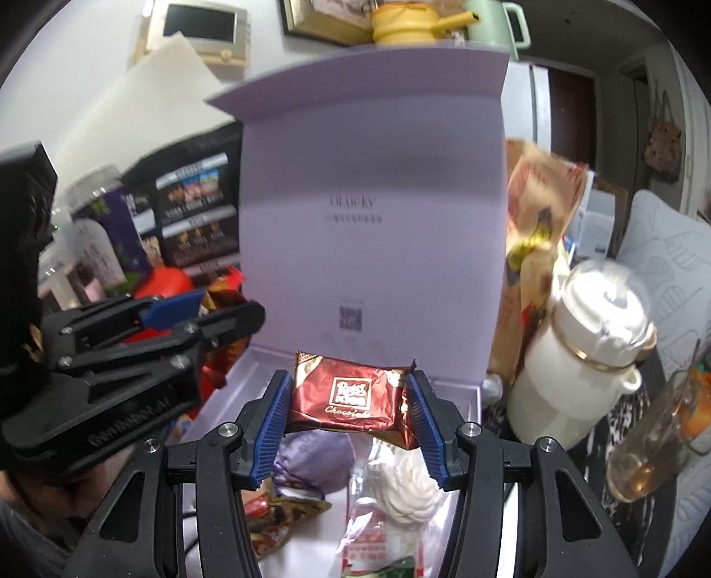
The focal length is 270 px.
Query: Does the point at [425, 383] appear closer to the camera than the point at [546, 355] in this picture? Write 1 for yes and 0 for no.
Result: 1
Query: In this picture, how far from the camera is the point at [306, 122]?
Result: 18.5 cm.
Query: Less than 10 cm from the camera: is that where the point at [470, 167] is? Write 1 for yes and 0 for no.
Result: 0
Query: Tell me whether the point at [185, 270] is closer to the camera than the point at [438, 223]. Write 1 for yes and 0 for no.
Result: 0
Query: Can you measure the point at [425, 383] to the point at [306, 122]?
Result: 20.7 cm.
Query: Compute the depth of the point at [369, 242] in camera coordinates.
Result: 19.4 cm.
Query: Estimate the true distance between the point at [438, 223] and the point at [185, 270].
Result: 24.3 cm.
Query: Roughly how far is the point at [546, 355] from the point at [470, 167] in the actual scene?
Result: 14.0 cm.
